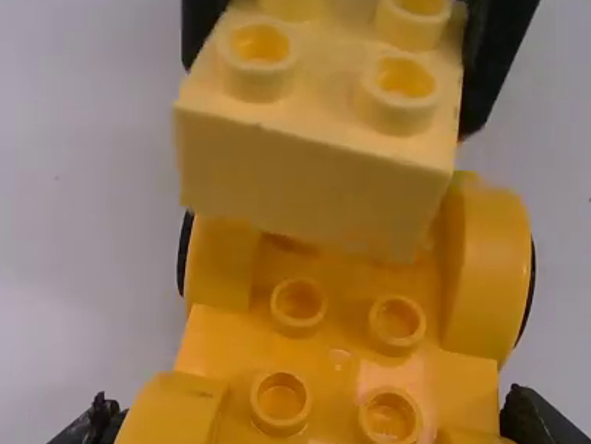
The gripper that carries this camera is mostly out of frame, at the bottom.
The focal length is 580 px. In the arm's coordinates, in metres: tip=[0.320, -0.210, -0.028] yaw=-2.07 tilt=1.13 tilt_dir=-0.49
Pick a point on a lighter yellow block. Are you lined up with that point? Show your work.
Lighter yellow block: pixel (318, 108)
Going straight down, the gripper lands at: (288, 431)
Error right in the image: about 0.005 m
Error up in the image: about 0.021 m
Image right, in the arm's axes = (cos(yaw), sin(yaw)) = (cos(-2.07), sin(-2.07)) = (-0.479, -0.878)
Image up, in the arm's axes = (-sin(yaw), cos(yaw)) = (0.878, -0.479)
Move = error right * image right + error up * image up = 0.005 * (-0.479, -0.878) + 0.021 * (0.878, -0.479) = (0.016, -0.014) m
Goal = tip + move = (0.320, -0.210) + (0.016, -0.014) = (0.336, -0.224) m
Length of the move = sqrt(0.016^2 + (-0.014)^2) = 0.021 m
Lined up (within 0.02 m)? 0.021 >= 0.02, so no
